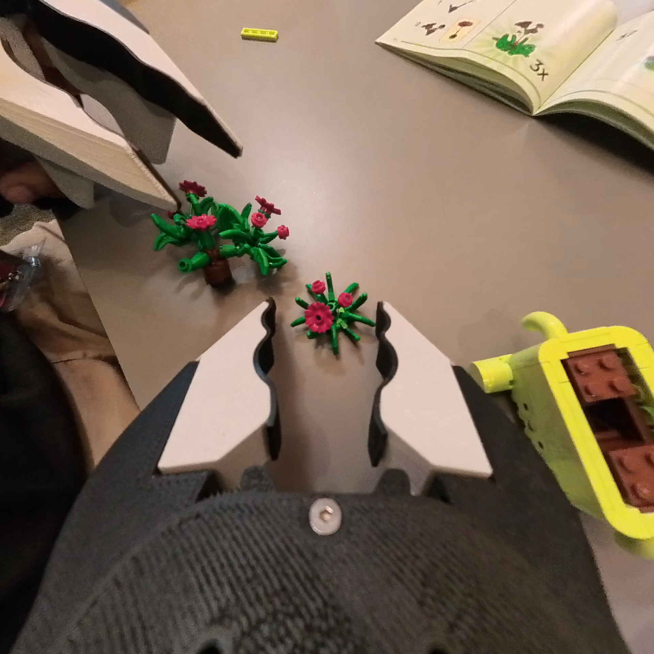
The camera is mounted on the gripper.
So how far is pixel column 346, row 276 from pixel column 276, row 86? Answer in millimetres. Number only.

177

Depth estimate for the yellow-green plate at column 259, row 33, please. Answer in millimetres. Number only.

232

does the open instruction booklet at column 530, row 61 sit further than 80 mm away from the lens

Yes

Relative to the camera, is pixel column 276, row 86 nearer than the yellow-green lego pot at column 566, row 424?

No

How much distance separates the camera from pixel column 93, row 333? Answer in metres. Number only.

0.249

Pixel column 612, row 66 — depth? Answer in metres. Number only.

0.168

